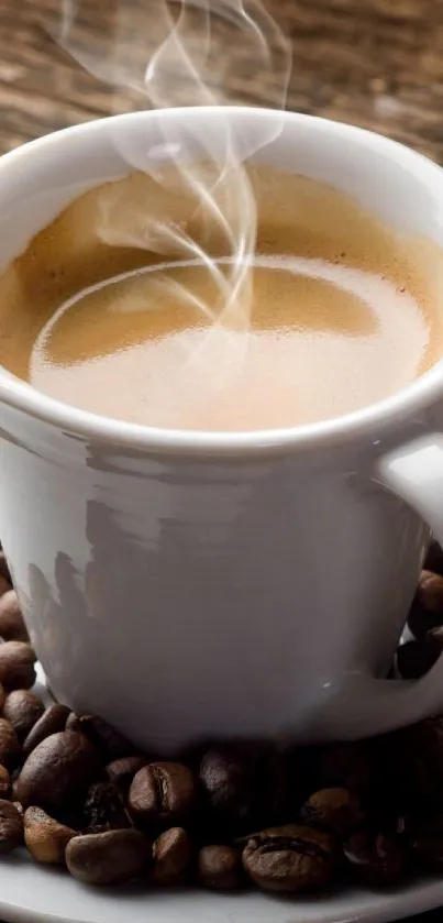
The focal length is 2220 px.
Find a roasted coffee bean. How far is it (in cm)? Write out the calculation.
Position in the image: (289, 858)
Edges: (242, 858), (334, 858)
Apparent size = 334 - 242 = 92 px
Physical size ≈ 1.1 cm
Distance from the camera = focal length × physical size / apparent size = 2220 × 1.1 / 92 = 26.5 cm
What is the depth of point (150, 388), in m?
0.30
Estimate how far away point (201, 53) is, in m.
0.39
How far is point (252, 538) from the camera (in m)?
0.27
